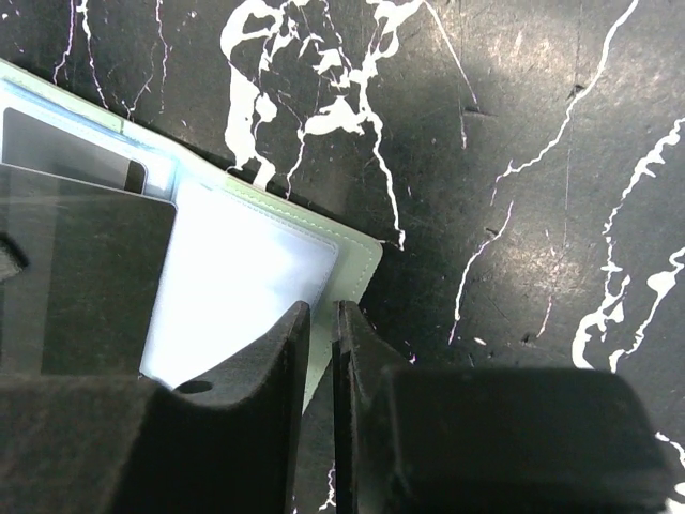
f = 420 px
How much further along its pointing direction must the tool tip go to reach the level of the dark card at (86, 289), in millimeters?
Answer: Still 8 mm.
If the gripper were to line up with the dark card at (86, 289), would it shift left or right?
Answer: Left!
